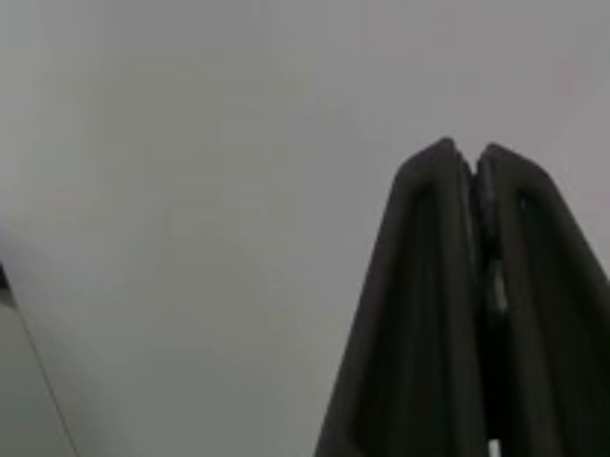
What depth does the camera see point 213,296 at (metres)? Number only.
0.529
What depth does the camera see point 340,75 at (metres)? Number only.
0.410
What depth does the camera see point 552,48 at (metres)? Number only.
0.369
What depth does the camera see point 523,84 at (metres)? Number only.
0.384
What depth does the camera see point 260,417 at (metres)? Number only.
0.588
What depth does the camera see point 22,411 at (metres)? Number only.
0.675
